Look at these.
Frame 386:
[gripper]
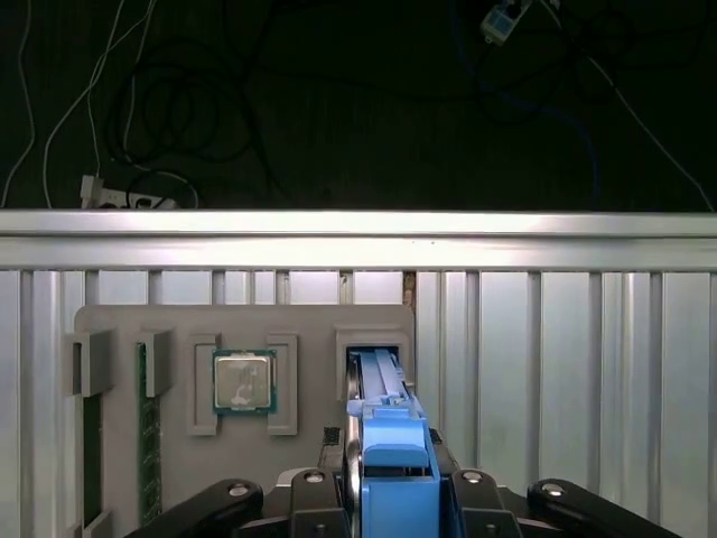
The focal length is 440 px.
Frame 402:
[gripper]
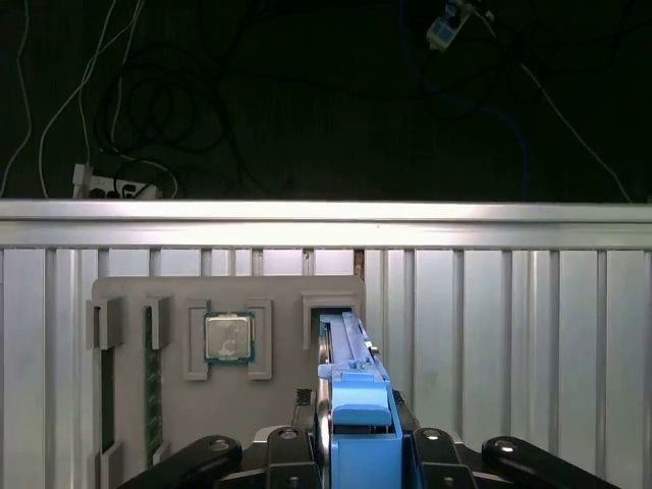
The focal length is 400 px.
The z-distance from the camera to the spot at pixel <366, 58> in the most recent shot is 114 centimeters.
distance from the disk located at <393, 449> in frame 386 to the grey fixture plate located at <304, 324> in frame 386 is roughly 16 centimeters
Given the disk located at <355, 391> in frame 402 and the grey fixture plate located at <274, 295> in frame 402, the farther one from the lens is the grey fixture plate.
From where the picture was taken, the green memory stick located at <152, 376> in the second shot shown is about 29 centimeters away.
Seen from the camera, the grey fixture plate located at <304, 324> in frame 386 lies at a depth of 27 centimeters.
